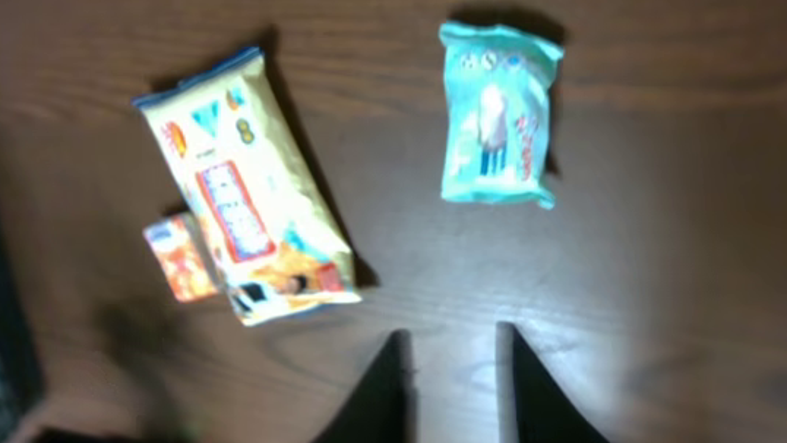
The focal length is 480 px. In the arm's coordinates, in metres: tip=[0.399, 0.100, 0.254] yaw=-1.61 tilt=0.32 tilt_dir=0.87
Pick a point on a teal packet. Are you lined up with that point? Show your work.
Teal packet: pixel (499, 114)
Where the gripper would land: (533, 166)
Offset right in the picture ≈ -0.022 m
Offset up in the picture ≈ 0.032 m
Picture right, in the arm's axes = (cos(yaw), sin(yaw)) = (cos(-1.61), sin(-1.61)) = (-0.039, -0.999)
Picture up, in the arm's axes = (-sin(yaw), cos(yaw)) = (0.999, -0.039)
Move = offset right × picture right + offset up × picture up = -0.022 × (-0.039, -0.999) + 0.032 × (0.999, -0.039) = (0.033, 0.021) m
New position = tip + move = (0.399, 0.100) + (0.033, 0.021) = (0.432, 0.121) m
Distance to move = √(0.033² + 0.021²) = 0.039 m
Lined up (within 0.02 m)? 0.039 ≥ 0.02, so no
